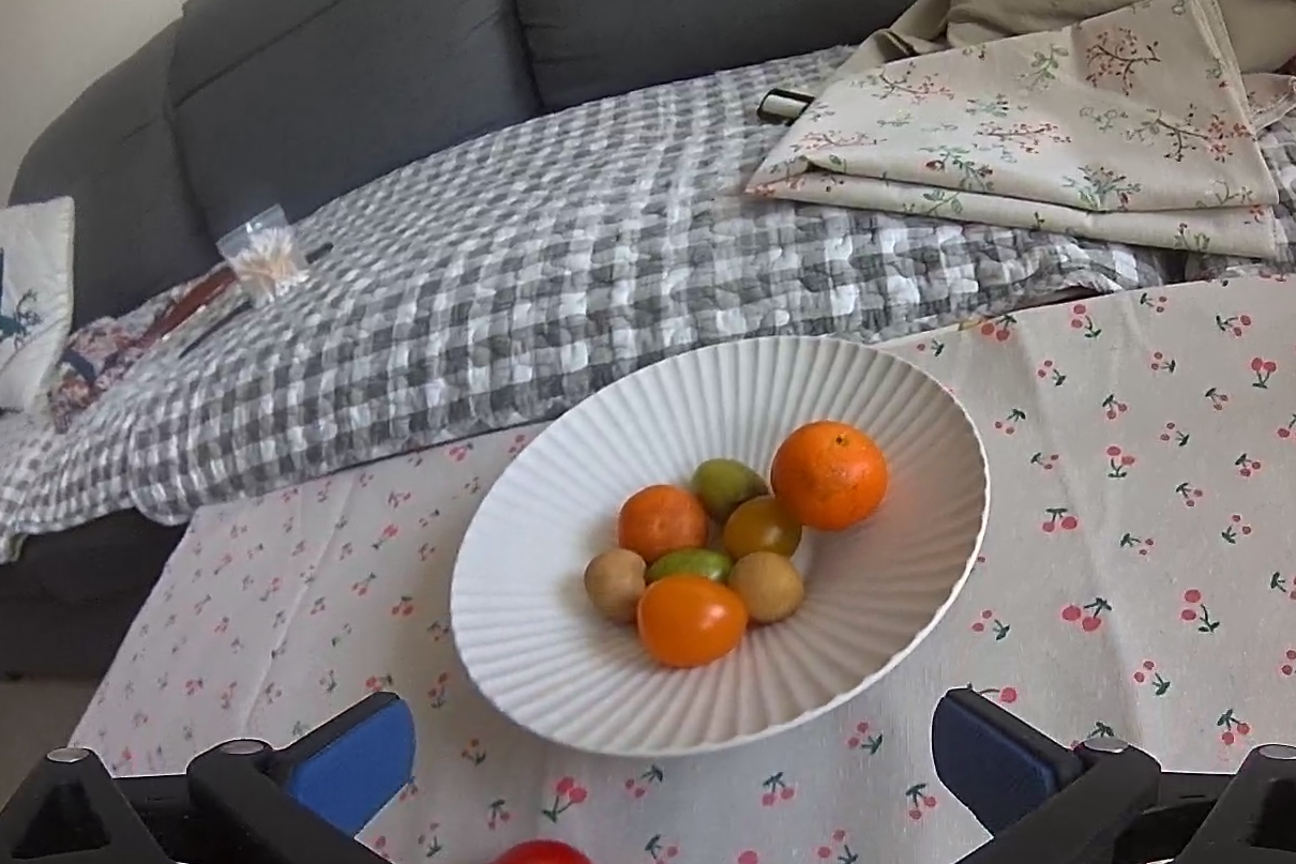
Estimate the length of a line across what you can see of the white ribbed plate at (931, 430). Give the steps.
Real size ≈ 20.9 cm
Opposite edges: (456, 642), (984, 452)
Apparent size = √((984 - 456)² + (642 - 452)²) = 561 px
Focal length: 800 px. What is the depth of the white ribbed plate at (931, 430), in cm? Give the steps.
Depth = focal length · real size / apparent size = 800 · 20.9 / 561 = 29.8 cm
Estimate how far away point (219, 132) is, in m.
0.944
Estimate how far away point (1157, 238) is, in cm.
34.0
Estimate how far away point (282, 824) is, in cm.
7.1
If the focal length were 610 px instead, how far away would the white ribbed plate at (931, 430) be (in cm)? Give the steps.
Depth = focal length · real size / apparent size = 610 · 20.9 / 561 = 22.7 cm
